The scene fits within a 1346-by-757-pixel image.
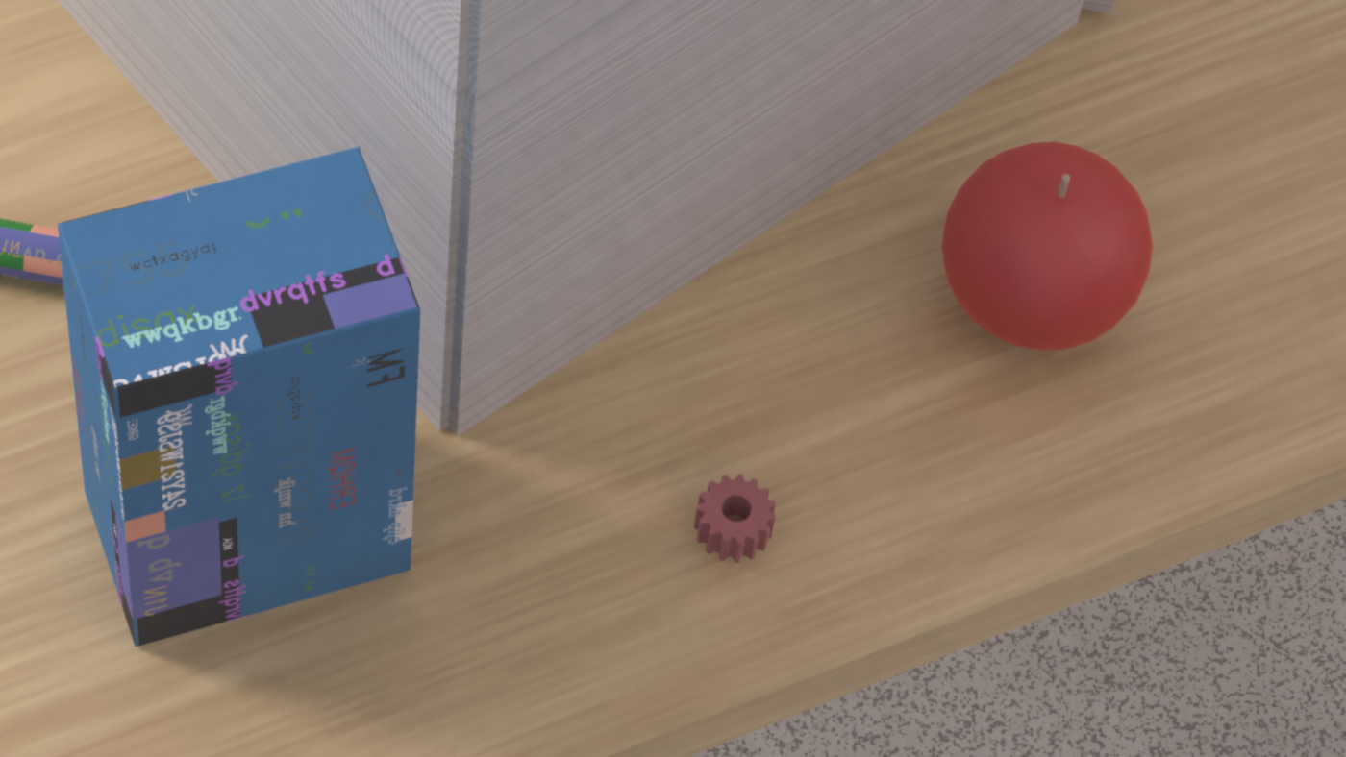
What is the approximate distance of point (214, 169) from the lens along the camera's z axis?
1.420m

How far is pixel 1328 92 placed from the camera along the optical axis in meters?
1.475

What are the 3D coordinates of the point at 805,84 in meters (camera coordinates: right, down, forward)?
(0.043, -0.095, 1.361)

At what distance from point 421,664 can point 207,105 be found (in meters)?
0.202

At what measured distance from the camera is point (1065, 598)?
1390 millimetres

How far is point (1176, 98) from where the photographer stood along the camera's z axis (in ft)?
4.820

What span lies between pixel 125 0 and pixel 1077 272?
0.326 meters

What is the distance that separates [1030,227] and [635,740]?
20.9 centimetres

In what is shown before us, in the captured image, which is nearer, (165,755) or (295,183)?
(295,183)

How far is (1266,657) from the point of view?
6.904 feet

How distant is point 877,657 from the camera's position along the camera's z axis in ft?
4.462

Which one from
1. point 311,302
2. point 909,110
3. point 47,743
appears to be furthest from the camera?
point 909,110

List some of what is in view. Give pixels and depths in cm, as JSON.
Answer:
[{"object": "box", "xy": [244, 392], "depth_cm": 122.0}]

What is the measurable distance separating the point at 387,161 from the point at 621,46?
0.282 feet

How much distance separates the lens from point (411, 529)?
133.0 centimetres

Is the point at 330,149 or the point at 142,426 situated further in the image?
the point at 330,149

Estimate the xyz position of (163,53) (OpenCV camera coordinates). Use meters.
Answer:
(-0.168, -0.108, 1.397)

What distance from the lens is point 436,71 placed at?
121.4 cm
